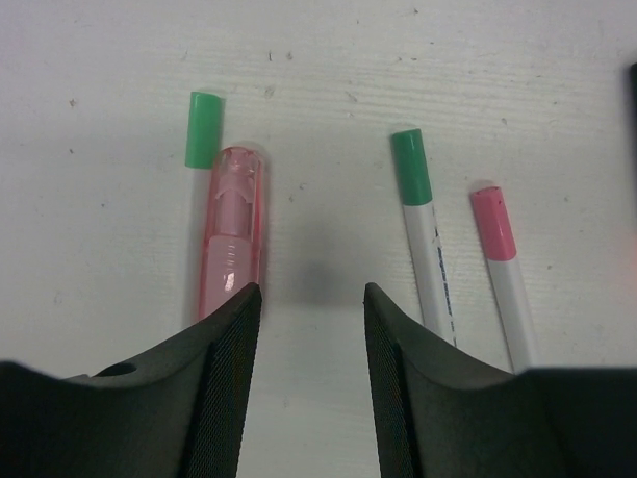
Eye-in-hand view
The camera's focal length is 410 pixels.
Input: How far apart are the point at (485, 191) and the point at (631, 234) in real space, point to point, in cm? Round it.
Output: 7
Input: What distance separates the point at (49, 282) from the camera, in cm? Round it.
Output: 20
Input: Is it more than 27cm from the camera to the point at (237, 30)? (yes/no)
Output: no
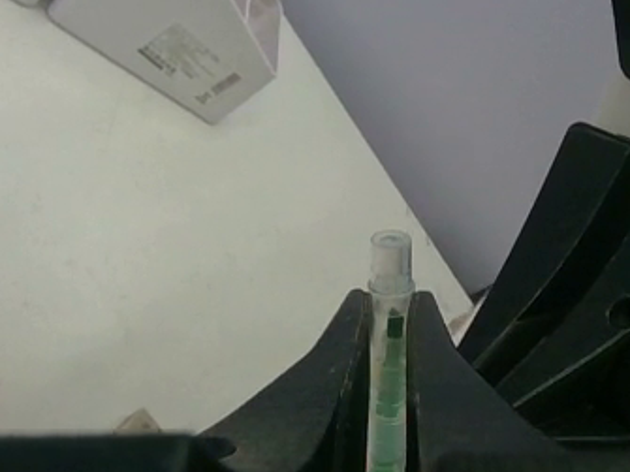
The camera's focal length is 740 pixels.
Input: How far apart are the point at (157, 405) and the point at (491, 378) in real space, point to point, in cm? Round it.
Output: 28
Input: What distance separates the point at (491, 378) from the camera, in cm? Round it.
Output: 19
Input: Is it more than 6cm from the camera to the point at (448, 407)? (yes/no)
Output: yes
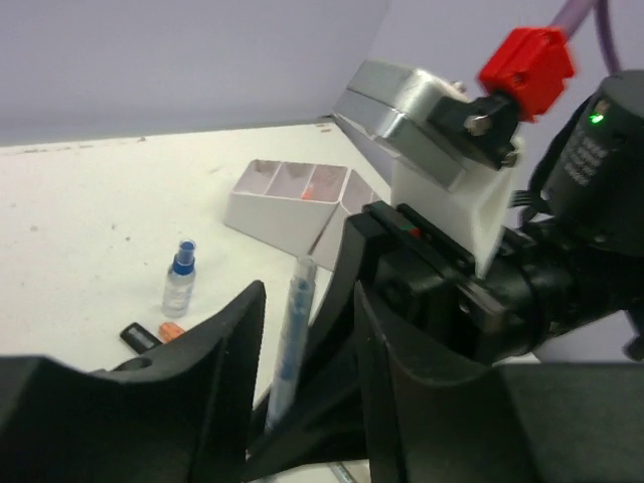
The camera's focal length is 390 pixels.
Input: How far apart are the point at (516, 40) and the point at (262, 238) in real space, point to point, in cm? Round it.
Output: 54
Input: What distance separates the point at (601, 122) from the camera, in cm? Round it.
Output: 14
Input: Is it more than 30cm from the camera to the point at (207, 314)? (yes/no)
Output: yes
